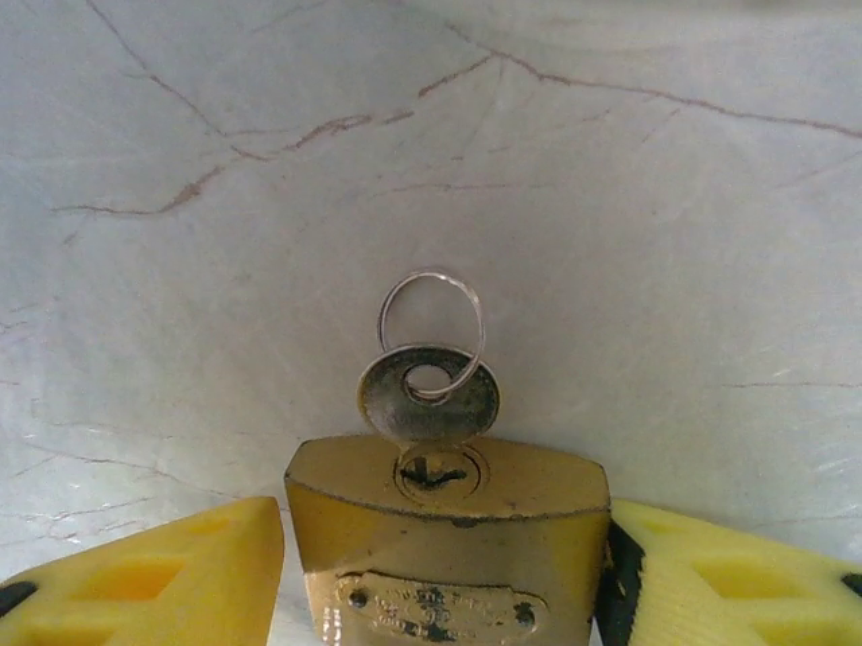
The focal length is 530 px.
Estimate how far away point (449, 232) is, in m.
0.072
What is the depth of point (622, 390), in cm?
7.9
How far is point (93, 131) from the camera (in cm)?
7.3
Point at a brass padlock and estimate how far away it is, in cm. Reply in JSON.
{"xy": [441, 532], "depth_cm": 7.4}
